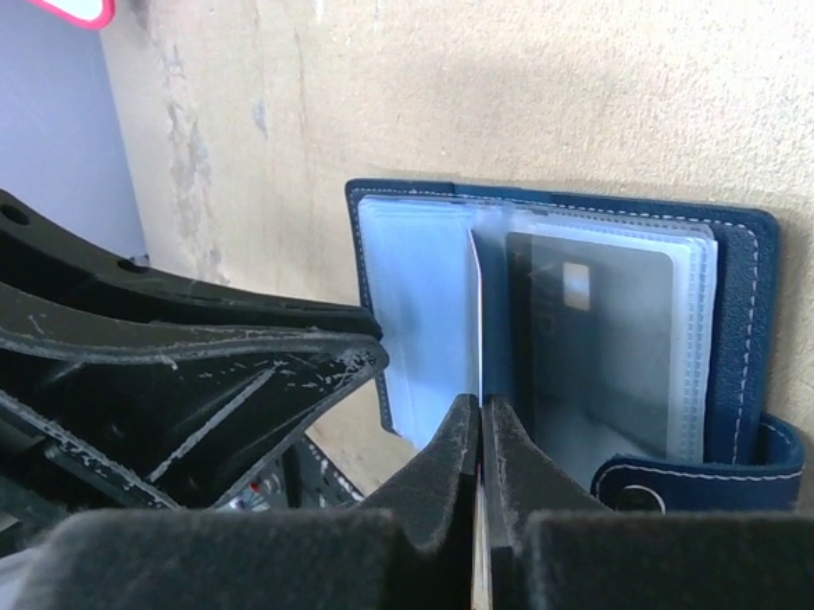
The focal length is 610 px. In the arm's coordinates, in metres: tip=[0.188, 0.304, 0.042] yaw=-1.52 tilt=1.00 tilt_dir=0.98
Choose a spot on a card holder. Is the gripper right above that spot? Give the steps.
Card holder: at (739, 475)
Going straight down, the gripper lands at: (556, 377)
Offset right in the picture ≈ 0.060 m
Offset up in the picture ≈ 0.005 m (measured in the arm's xy plane; from this camera angle, the point appears below the landing spot)
Picture right, in the arm's axes = (cos(yaw), sin(yaw)) = (cos(-1.52), sin(-1.52)) = (0.051, -0.999)
Picture up, in the arm's axes = (-sin(yaw), cos(yaw)) = (0.999, 0.051)
Move = offset right × picture right + offset up × picture up = 0.060 × (0.051, -0.999) + 0.005 × (0.999, 0.051) = (0.008, -0.060) m
Target = tip + move = (0.188, 0.304) + (0.008, -0.060) = (0.196, 0.244) m
Length of the move = √(0.008² + (-0.060)²) = 0.061 m
Lined up (within 0.02 m)? 0.061 ≥ 0.02, so no
